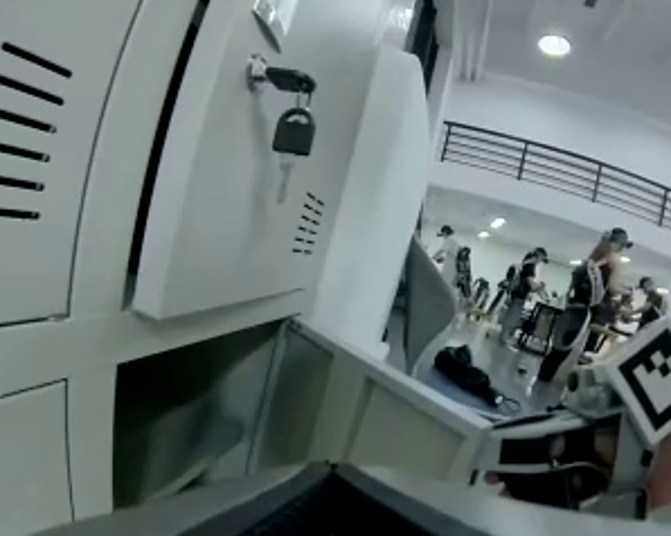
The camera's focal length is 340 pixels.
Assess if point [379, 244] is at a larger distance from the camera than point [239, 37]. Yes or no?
yes
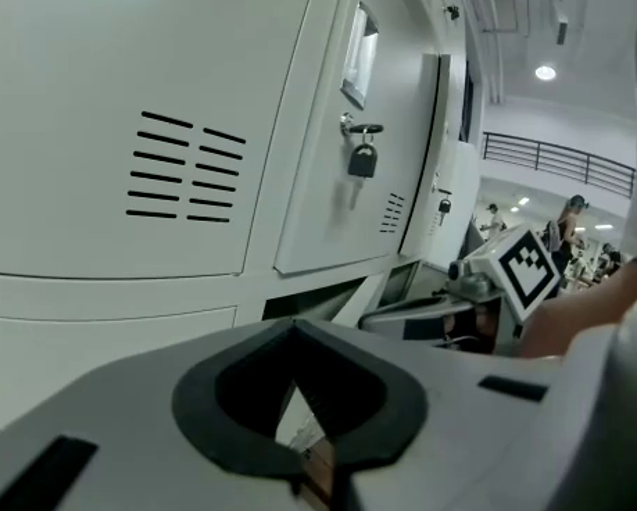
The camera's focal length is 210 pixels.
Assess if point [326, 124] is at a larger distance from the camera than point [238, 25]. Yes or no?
yes
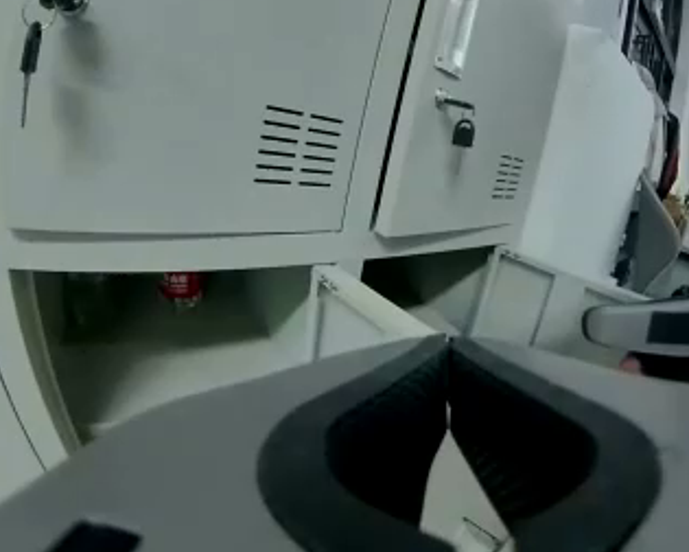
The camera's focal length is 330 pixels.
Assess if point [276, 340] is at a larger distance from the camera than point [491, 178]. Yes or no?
yes
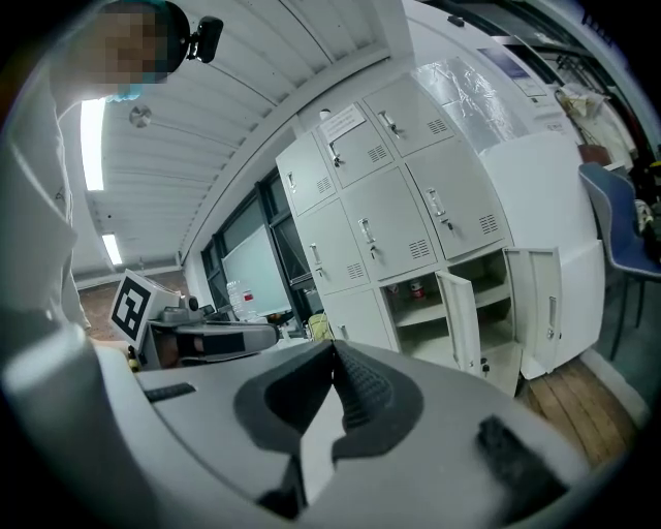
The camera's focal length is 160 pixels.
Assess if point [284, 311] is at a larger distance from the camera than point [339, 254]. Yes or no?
yes
